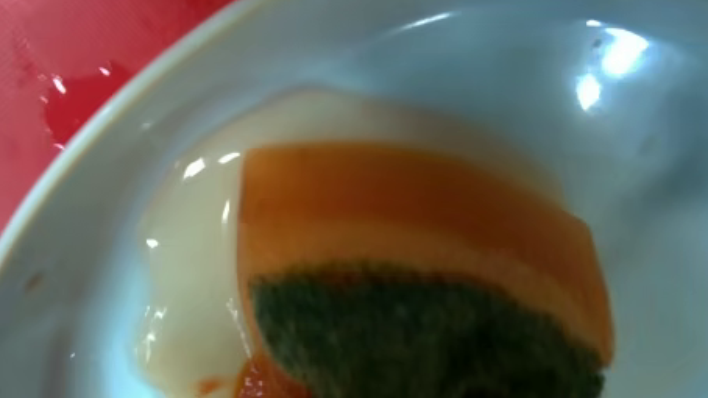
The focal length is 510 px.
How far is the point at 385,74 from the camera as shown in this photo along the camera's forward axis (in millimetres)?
79

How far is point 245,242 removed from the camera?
8.2cm

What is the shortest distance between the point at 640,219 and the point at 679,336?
0.118 feet

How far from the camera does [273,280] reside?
8.3 cm

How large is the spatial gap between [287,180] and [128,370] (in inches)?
1.80

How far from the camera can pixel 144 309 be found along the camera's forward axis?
0.085 m

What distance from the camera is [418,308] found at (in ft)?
0.279

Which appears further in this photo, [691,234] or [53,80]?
[691,234]

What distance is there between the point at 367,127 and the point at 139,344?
0.054 m

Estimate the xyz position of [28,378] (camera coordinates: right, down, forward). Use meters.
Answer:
(-0.056, 0.031, 0.085)

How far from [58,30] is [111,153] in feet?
0.056

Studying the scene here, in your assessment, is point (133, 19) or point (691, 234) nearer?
point (133, 19)

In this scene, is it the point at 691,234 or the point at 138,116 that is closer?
the point at 138,116

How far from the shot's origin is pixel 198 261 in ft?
0.273

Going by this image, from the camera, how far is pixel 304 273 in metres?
0.082

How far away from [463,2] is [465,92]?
1.4 centimetres

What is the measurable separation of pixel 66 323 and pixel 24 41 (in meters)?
0.045

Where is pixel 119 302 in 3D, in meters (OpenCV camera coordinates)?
(-0.039, 0.017, 0.084)

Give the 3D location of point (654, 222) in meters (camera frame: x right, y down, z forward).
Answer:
(0.060, 0.005, 0.099)

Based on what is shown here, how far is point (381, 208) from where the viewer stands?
8.3 cm

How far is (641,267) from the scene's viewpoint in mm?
104
